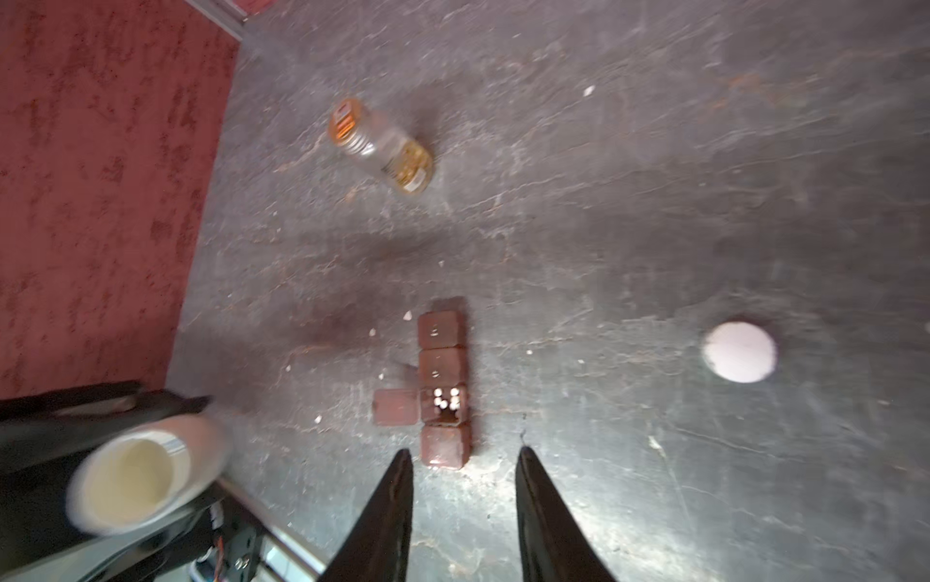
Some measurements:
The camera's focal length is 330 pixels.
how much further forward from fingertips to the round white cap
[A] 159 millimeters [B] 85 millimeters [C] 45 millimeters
[B]
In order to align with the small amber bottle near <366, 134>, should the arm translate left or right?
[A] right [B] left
[B]
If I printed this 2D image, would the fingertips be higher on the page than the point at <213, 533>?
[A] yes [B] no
[A]
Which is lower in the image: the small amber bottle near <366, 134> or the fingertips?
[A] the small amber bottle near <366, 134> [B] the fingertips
[B]
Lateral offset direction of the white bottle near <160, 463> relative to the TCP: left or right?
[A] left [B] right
[A]
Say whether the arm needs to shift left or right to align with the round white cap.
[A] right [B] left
[A]
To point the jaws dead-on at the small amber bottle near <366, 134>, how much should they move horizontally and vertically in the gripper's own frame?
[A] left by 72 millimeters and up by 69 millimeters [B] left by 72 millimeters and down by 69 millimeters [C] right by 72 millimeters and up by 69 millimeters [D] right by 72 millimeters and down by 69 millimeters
[A]
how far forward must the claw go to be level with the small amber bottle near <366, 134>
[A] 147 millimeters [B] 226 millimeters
[B]
